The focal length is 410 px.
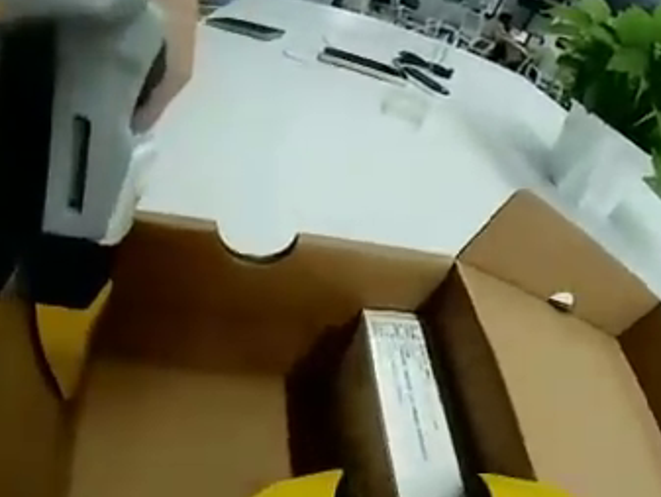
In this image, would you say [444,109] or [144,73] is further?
[444,109]

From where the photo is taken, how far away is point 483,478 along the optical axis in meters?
0.087

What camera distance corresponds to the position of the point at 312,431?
18.1 cm

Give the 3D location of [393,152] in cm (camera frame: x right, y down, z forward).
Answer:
(6.7, -10.6, 44.2)

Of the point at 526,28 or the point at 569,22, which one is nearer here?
the point at 569,22

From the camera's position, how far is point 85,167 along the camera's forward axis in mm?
98

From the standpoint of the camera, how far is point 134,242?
0.135 m

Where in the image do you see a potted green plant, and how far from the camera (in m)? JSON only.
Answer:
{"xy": [650, 79], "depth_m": 0.375}

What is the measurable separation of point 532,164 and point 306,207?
1.431 feet

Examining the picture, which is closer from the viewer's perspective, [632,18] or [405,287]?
[405,287]

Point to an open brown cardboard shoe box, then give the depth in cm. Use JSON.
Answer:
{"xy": [601, 403], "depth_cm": 14.0}

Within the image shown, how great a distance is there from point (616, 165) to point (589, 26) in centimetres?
21.3

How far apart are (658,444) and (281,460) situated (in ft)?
0.634

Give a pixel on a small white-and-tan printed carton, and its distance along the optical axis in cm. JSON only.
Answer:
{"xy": [405, 444], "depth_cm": 11.8}

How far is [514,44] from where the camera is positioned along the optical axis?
454.6cm

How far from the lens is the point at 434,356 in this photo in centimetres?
15.0

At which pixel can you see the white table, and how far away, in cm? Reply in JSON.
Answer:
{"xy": [326, 167], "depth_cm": 37.5}

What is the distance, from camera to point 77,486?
0.129 metres

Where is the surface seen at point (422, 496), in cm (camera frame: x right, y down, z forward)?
(2.6, 7.4, 10.5)

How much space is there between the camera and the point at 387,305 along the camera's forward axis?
16.3 centimetres

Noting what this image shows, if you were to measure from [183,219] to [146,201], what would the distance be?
16.6 cm
